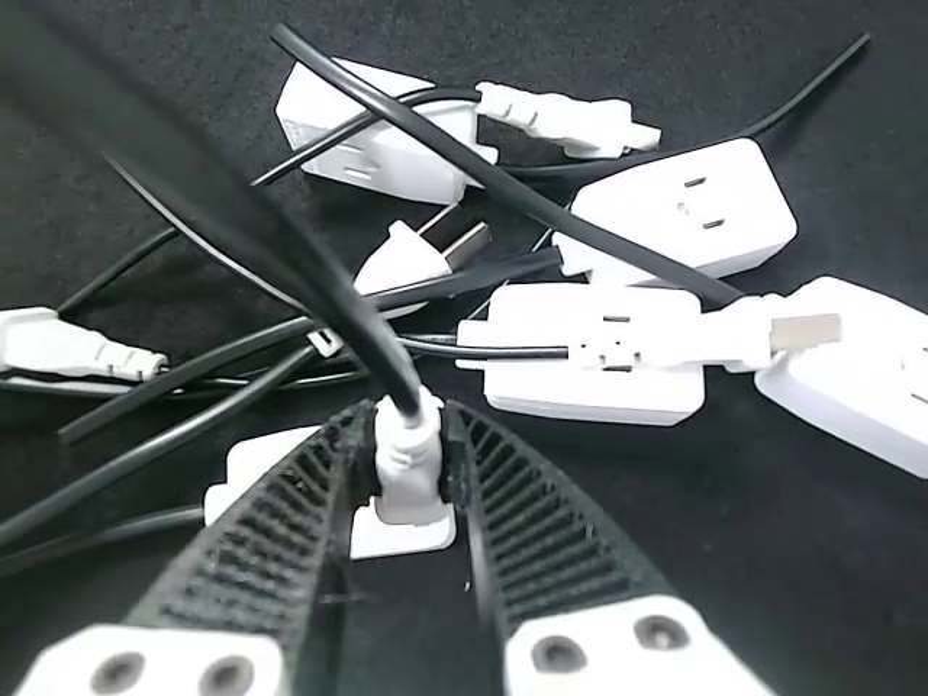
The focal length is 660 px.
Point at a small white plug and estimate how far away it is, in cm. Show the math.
Position in the image: (590, 129)
Opposite edges: (564, 149), (570, 97)
Size in pixels = sqrt((570 - 564)^2 + (149 - 97)^2) = 52 px
Actual size ≈ 1.3 cm
Distance from the camera = focal length * actual size / size in pixels = 660 * 1.3 / 52 = 16.5 cm
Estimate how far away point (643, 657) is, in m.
0.073
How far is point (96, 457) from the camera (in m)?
0.167
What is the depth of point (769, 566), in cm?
15.0
